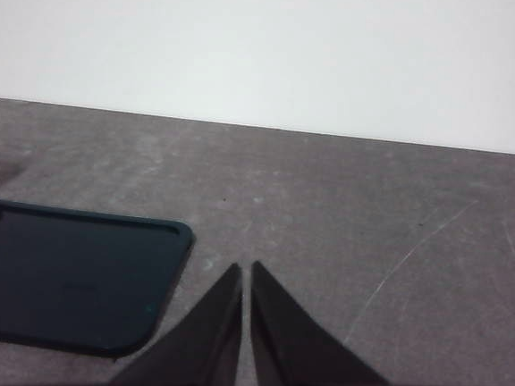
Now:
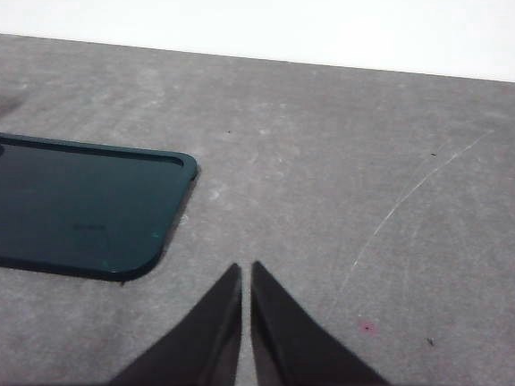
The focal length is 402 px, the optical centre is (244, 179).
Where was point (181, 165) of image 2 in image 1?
[177, 234]
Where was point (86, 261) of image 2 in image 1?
[79, 336]
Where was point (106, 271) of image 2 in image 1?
[99, 347]
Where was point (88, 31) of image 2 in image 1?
[92, 99]
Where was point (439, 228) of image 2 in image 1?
[428, 302]
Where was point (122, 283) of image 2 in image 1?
[114, 360]
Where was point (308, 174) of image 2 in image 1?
[299, 244]
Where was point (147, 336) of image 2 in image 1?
out of view
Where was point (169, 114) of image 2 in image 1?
[166, 181]
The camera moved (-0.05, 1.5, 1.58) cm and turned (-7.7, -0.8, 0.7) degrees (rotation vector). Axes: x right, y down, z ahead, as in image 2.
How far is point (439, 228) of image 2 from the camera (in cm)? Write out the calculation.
Same point in image 1: (428, 302)
Lens distortion: small
Corrected for the turn = (428, 302) rotated by (7.7, 0.8, -0.7) degrees = (430, 243)
Parallax in y = 243 - 228 = 15 px
Pixels from centre = 243 - 179 = 64 px
Depth = (focal length × move down - pixels from centre × move ahead) / parallax = (402 × 1.5 - 64 × 1.58) / 15 = (603 - 101.12) / 15 = 501.88 / 15 = 33.5 cm
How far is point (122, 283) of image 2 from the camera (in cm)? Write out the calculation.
Same point in image 1: (114, 360)
Lens distortion: small
Corrected for the turn = (114, 360) rotated by (7.7, 0.8, -0.7) degrees = (128, 299)
Parallax in y = 299 - 283 = 16 px
Pixels from centre = 299 - 179 = 120 px
Depth = (focal length × move down - pixels from centre × move ahead) / parallax = (402 × 1.5 - 120 × 1.58) / 16 = (603 - 189.6) / 16 = 413.4 / 16 = 25.8 cm
